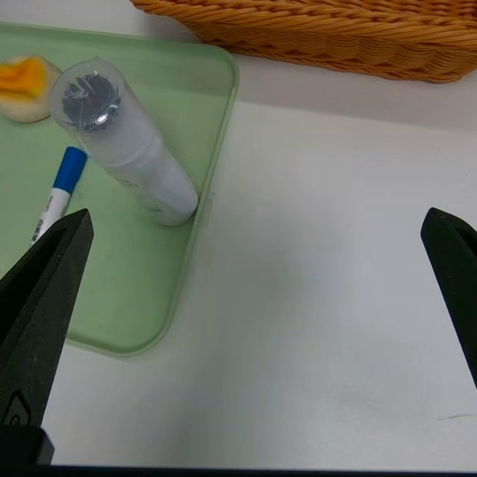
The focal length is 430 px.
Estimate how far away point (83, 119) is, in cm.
19.8
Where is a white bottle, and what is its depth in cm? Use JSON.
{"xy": [99, 111], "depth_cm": 19.7}
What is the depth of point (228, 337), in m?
0.31
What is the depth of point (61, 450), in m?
0.30
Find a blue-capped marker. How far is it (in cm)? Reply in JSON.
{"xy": [69, 173], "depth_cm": 35.3}
